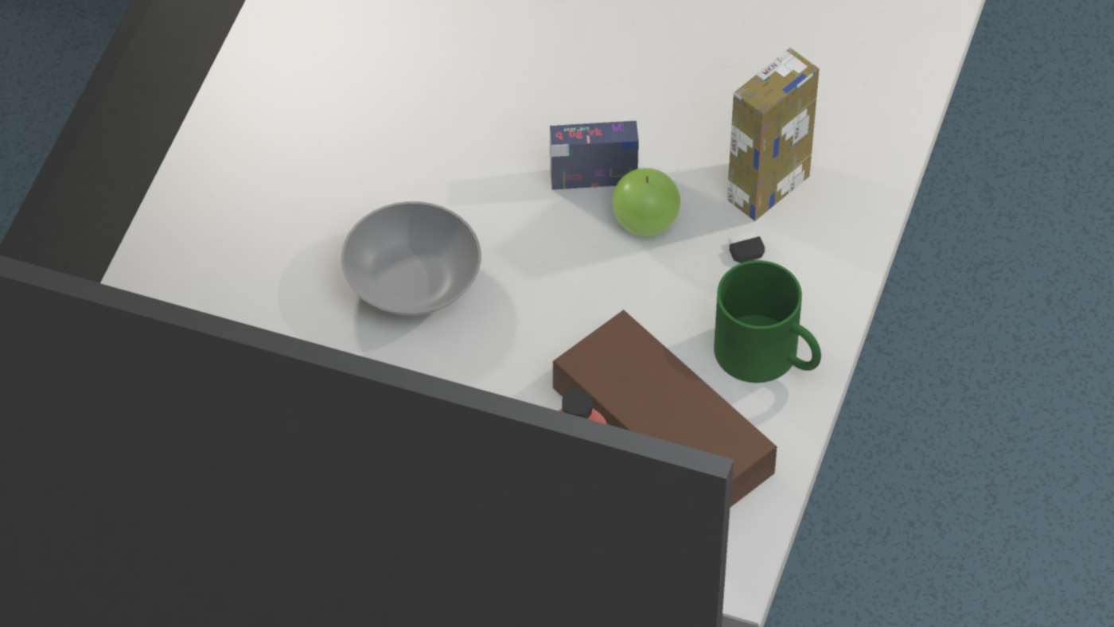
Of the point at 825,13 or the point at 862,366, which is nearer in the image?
the point at 825,13

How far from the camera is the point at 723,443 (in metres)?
3.594

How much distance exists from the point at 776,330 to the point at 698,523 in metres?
0.649

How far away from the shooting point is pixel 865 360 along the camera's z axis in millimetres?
4748

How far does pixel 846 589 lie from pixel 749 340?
0.969m

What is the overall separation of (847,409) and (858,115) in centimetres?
86.6

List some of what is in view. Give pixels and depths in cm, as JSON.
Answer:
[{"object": "mug", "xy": [761, 323], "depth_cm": 373.9}, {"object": "box", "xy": [772, 134], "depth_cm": 372.2}]

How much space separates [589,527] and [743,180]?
2.635ft

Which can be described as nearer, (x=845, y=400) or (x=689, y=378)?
(x=689, y=378)

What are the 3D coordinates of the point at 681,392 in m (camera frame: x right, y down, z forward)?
(0.125, 0.080, 3.631)

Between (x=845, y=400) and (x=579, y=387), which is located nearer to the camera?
(x=579, y=387)

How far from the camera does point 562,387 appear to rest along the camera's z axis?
12.057 feet

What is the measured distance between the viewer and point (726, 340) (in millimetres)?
3663

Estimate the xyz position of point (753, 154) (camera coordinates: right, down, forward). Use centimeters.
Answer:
(20.4, -16.5, 373.8)

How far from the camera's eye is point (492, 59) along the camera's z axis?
12.975ft

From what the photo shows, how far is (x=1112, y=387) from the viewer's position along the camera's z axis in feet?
15.494

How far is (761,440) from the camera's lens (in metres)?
3.597

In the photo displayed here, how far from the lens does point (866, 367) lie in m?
4.742
